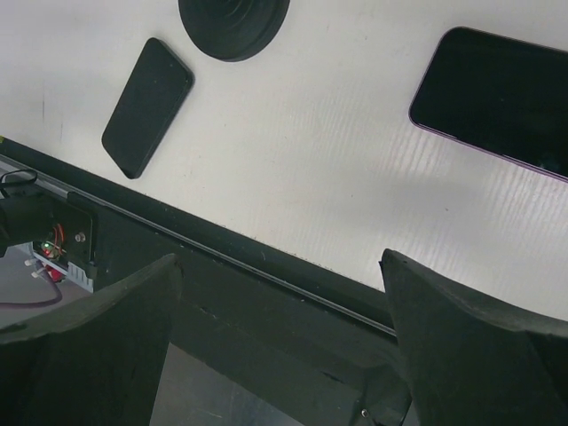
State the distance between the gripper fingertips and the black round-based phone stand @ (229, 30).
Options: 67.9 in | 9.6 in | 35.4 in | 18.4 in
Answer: 9.6 in
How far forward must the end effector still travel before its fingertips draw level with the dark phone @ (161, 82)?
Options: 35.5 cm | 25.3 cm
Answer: 25.3 cm
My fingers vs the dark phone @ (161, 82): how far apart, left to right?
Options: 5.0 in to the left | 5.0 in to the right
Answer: 5.0 in to the left
